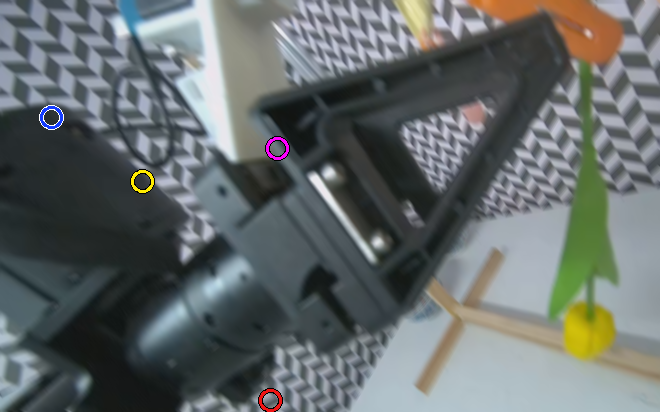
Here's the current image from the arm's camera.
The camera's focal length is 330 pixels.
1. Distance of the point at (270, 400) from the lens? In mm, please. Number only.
651
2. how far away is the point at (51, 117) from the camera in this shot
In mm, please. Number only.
160
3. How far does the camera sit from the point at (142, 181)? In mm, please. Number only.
170
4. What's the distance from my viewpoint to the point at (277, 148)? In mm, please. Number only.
95
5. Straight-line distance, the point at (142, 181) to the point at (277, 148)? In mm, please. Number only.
101
